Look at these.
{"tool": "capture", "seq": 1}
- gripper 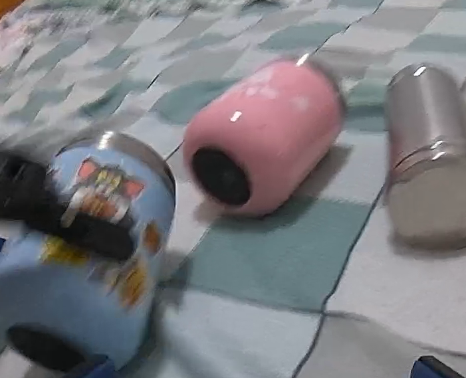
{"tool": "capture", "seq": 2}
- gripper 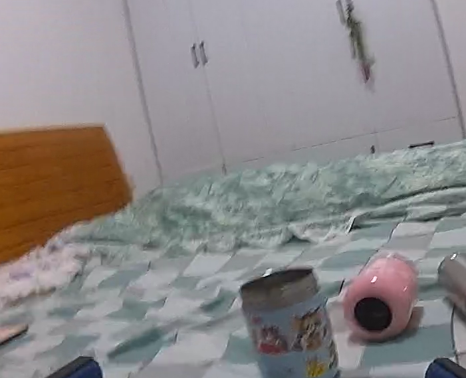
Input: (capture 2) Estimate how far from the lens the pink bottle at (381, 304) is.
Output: about 0.523 metres
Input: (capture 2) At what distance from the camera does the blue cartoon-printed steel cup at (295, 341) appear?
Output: about 0.438 metres
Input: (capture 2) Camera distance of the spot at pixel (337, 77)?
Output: about 2.409 metres
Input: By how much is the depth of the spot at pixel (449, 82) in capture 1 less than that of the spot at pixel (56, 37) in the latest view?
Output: 2.043 metres
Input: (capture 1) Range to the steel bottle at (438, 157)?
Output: about 0.239 metres
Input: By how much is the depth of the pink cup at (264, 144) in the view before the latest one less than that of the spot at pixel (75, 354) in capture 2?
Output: 0.429 metres
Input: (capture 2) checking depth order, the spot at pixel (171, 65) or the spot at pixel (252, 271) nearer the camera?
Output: the spot at pixel (252, 271)
